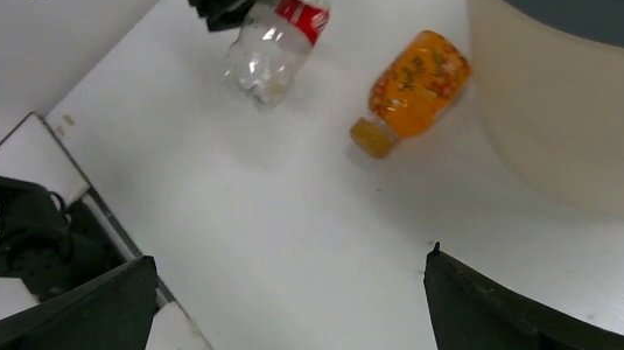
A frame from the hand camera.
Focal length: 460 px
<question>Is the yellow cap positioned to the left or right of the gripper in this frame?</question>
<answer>Right</answer>
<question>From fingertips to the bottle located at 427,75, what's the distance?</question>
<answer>0.31 meters</answer>
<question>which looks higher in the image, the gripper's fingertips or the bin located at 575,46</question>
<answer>The bin located at 575,46</answer>
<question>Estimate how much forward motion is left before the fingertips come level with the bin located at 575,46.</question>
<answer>0.09 meters</answer>
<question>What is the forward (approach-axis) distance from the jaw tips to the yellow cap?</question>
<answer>0.23 meters</answer>
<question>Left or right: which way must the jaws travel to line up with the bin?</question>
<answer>Right</answer>
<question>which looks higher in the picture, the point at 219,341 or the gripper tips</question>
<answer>The gripper tips</answer>
